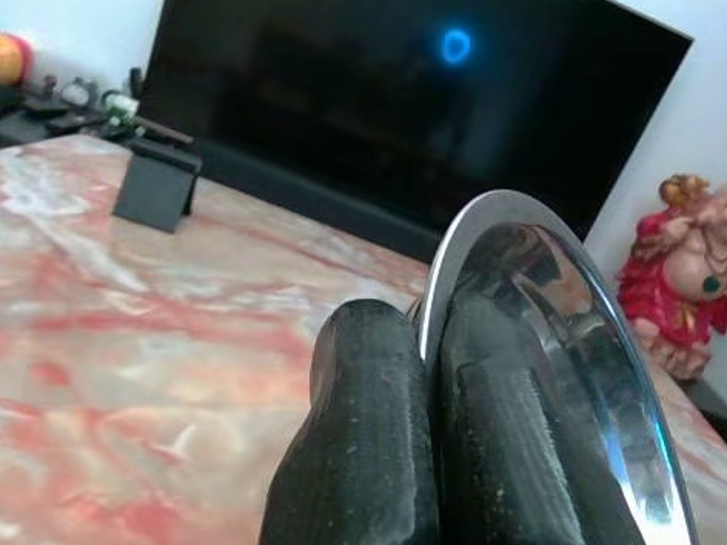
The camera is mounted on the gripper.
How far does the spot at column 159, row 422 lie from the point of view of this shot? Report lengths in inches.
14.7

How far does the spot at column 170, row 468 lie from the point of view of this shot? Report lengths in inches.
13.5

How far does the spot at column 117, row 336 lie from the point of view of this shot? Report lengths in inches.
17.4

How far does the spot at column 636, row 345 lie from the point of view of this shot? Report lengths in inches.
7.6

